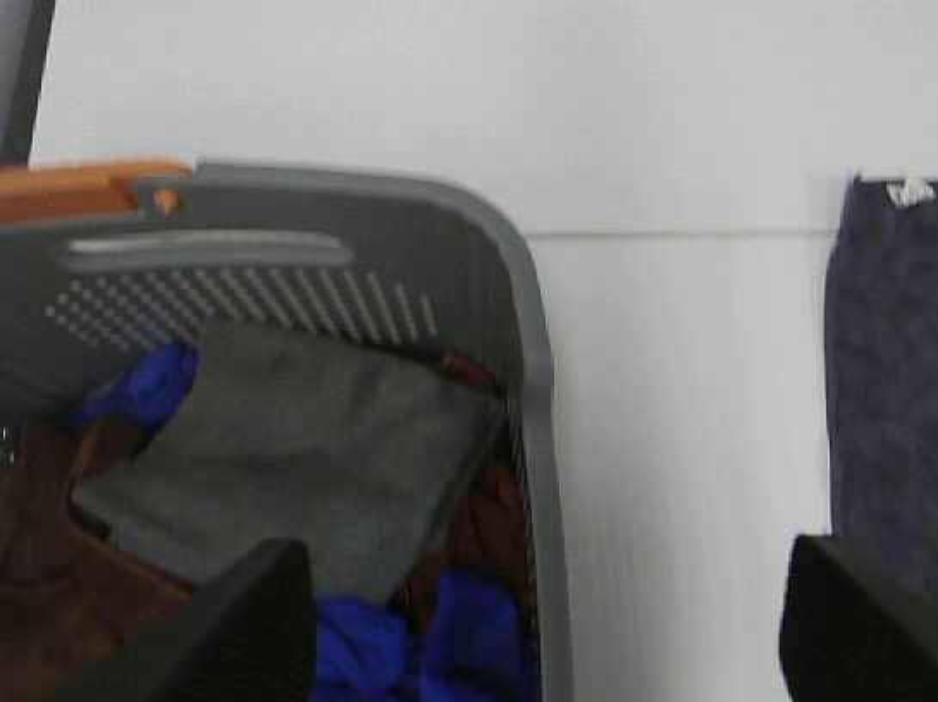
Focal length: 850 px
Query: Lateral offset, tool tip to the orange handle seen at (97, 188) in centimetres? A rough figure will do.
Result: Left 16 centimeters.
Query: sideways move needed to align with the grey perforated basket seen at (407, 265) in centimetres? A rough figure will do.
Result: Left 6 centimeters.
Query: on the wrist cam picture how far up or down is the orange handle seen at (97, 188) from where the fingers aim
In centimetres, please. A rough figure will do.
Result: Up 3 centimeters.
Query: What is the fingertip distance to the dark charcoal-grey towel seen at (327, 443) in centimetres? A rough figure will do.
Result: 31 centimeters.
